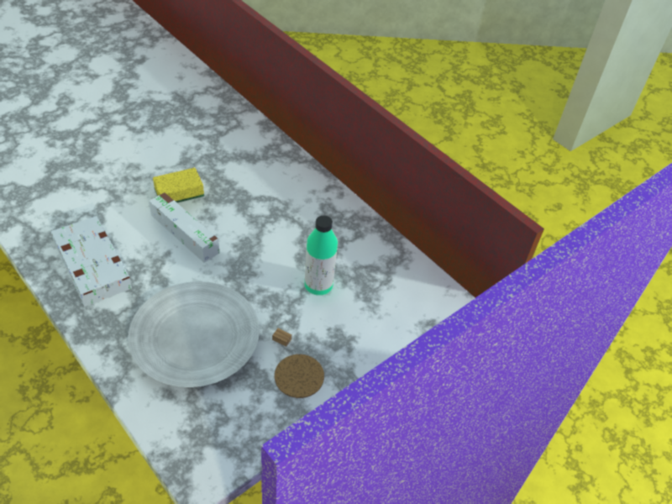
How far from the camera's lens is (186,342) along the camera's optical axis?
4.170 feet

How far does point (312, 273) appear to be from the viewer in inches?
52.28

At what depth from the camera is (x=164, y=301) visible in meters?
1.316

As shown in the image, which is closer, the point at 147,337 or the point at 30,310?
the point at 147,337

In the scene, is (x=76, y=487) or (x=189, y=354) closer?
(x=189, y=354)

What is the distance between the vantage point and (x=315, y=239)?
1.274 m

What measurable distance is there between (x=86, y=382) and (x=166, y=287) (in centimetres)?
104.2

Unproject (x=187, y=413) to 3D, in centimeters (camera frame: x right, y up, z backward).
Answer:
(-24.6, -26.8, -118.2)

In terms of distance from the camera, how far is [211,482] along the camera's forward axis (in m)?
1.105

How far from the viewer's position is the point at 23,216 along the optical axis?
1452 mm

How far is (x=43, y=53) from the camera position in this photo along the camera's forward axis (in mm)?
1839

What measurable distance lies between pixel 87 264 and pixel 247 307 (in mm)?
311

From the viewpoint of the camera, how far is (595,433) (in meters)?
2.235

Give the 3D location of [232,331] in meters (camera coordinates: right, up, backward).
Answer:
(-0.189, -0.144, -1.294)

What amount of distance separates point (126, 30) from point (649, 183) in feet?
5.146

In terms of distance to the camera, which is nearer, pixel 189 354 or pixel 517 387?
pixel 517 387

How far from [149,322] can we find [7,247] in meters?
0.355
